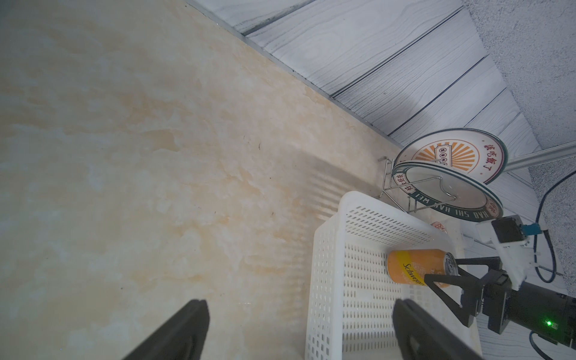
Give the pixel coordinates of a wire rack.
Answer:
(387, 174)

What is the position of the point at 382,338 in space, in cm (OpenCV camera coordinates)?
(16.8, 26.9, 38.7)

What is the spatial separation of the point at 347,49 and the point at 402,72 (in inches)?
5.20

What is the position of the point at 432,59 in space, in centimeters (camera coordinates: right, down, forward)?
(27.7, -24.3, 40.4)

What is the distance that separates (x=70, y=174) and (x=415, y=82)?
0.589 meters

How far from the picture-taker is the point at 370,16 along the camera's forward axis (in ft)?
1.135

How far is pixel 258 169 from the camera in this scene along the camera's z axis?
0.322 meters

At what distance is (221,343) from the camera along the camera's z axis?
0.241 meters

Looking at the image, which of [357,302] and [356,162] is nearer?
[357,302]

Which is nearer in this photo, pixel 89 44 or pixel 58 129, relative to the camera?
pixel 58 129

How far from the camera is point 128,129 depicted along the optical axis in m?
0.237

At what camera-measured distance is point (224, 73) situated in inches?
12.87

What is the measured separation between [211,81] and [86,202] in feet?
0.707

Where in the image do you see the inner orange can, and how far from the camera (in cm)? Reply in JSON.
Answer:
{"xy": [414, 264], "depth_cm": 38.2}

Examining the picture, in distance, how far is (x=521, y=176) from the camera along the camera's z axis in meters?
0.696

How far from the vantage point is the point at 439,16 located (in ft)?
1.124

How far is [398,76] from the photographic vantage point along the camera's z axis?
0.439 metres
